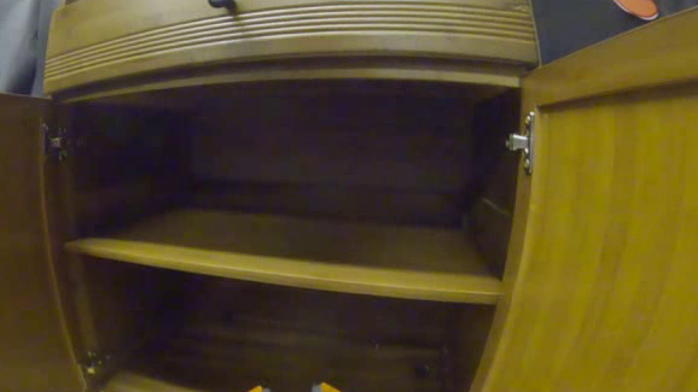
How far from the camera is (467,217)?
56.7 cm

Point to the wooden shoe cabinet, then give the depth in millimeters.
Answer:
(292, 18), 309 millimeters

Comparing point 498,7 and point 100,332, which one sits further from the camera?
point 100,332

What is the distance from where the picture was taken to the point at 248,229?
50.8 centimetres

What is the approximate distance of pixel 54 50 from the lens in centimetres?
34.0

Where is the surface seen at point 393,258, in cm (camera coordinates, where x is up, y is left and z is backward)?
(-7.8, -5.1, -42.5)

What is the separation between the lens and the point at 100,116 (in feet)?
1.42

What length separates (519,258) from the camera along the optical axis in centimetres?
28.9

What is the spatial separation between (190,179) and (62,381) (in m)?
0.44

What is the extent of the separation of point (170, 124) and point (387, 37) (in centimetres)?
45.8

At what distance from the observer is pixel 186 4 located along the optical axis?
32.3cm

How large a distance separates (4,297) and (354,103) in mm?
566

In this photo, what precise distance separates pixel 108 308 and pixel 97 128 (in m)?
0.30

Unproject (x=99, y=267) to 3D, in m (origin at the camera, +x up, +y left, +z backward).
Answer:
(-0.109, 0.348, -0.451)

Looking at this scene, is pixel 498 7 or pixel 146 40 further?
pixel 146 40

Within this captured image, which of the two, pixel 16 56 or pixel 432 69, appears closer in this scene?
pixel 432 69

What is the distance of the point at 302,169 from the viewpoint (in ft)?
2.03

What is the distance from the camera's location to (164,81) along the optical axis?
33.7cm
